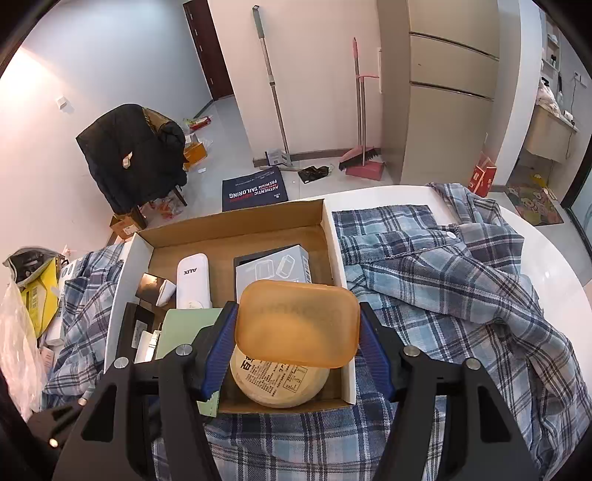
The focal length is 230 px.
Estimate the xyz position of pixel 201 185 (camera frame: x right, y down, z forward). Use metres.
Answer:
(-0.749, -0.491, 1.661)

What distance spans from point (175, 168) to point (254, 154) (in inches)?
24.02

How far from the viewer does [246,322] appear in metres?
0.103

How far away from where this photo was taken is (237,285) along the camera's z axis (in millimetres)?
193

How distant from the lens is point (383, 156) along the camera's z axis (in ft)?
4.593

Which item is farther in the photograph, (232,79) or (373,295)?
(232,79)

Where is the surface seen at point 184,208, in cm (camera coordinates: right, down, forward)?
(-81.3, -28.5, 152.5)

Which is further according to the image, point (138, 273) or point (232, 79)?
point (232, 79)

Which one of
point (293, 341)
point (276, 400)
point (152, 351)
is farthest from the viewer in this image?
point (152, 351)

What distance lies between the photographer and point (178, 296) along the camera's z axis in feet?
0.692

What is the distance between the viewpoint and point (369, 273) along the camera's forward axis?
212 mm

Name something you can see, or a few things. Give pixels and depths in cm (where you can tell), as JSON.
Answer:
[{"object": "tin", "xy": [279, 381], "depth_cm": 12.9}, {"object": "cardboard box", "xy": [236, 221], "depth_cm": 23.8}, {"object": "white table", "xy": [555, 266]}, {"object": "orange plastic box", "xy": [298, 327], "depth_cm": 10.1}, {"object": "plaid shirt", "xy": [444, 281], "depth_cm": 17.6}, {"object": "black coat", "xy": [129, 155], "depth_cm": 94.6}]

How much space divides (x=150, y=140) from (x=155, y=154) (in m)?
0.091

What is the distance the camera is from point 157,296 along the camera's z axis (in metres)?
0.197

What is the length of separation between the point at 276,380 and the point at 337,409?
69 millimetres

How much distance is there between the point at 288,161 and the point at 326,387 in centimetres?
157.0

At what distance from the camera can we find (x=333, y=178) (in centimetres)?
144.2

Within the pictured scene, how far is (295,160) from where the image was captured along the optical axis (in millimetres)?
1591
